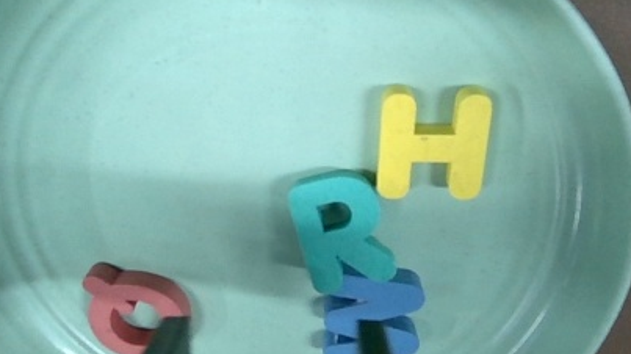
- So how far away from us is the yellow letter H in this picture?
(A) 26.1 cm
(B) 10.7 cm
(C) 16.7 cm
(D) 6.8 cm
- C
